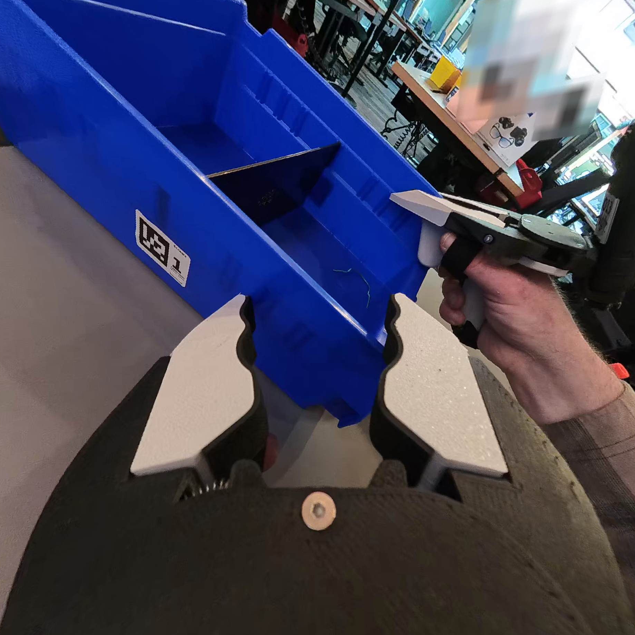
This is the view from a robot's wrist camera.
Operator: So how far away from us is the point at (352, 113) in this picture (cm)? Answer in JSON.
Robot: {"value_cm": 25.0}
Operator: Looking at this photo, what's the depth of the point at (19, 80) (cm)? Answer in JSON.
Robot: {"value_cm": 13.6}
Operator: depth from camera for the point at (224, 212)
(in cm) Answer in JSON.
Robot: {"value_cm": 11.4}
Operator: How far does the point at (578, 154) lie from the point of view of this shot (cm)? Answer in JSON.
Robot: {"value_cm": 197.8}
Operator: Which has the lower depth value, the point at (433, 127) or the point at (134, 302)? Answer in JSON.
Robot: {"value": "point at (134, 302)"}
